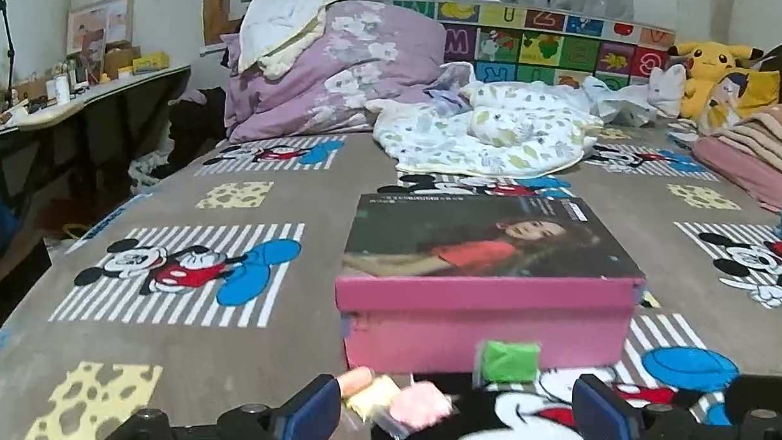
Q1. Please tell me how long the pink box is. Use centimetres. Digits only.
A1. 28.1

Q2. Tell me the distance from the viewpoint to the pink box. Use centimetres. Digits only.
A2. 41.5

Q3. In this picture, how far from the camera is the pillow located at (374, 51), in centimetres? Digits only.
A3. 130.9

